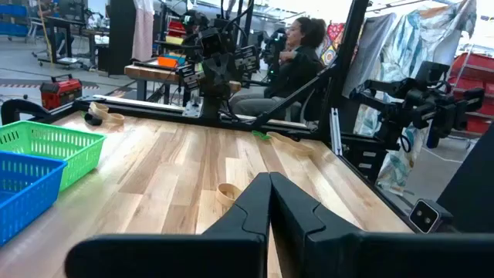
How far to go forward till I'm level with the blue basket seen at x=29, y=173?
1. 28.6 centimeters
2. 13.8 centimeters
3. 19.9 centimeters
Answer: 3. 19.9 centimeters
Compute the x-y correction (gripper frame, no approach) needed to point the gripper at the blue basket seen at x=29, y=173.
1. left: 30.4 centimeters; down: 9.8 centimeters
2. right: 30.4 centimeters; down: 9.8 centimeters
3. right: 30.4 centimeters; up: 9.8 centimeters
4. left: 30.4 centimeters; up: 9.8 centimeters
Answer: 1. left: 30.4 centimeters; down: 9.8 centimeters
